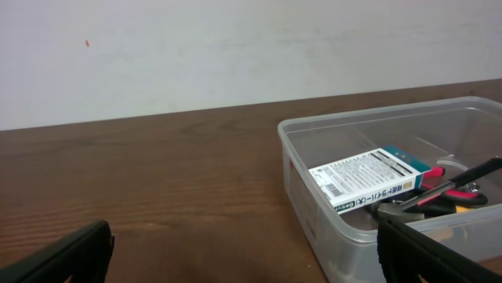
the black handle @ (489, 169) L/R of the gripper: Right.
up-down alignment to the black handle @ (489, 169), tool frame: 9.1cm down.
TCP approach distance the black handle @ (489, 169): 18.9cm.
